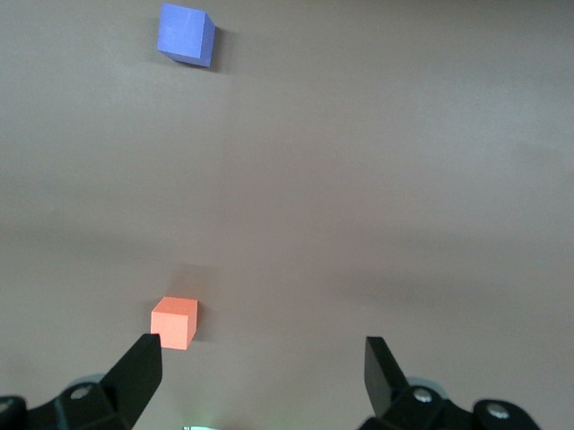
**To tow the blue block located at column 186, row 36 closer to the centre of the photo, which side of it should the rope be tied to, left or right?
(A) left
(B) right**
(B)

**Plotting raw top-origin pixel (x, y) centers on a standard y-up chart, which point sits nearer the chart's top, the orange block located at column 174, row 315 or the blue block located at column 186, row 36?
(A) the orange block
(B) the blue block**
(A)

